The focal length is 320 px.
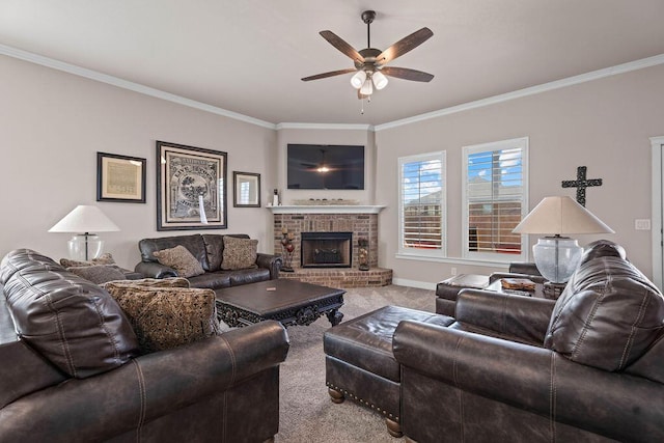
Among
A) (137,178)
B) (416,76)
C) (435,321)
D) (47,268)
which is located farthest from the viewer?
(137,178)

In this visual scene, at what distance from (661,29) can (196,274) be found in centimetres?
535

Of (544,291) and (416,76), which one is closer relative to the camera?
(544,291)

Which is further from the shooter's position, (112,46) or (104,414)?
(112,46)

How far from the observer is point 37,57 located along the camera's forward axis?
3.40 metres

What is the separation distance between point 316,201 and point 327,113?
59.6 inches

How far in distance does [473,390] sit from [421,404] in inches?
12.1

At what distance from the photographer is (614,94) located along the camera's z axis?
373 centimetres

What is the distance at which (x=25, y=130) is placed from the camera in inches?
132

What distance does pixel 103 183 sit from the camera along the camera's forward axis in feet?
12.8

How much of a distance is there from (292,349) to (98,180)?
308 centimetres

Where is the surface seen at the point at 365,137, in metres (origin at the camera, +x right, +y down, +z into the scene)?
(0.61, -1.53, 5.88)

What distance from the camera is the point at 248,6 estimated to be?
8.55ft

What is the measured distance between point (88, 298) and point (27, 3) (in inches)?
115

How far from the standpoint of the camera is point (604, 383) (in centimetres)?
108

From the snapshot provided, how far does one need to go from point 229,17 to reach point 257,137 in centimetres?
299

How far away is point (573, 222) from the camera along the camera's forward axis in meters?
2.08

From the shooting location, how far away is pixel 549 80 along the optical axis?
402 centimetres

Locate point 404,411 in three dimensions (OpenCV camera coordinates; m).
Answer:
(0.37, 0.96, 1.64)

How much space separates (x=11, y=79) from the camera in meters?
3.28

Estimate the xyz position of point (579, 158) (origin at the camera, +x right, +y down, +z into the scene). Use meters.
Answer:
(3.04, -0.78, 3.97)

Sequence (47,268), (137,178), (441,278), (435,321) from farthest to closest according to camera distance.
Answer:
(441,278) > (137,178) > (435,321) > (47,268)
